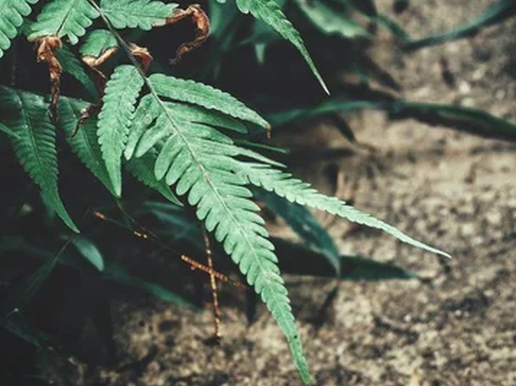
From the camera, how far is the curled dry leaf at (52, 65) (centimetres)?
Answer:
about 43.4 centimetres
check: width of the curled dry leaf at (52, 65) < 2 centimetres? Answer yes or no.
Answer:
yes
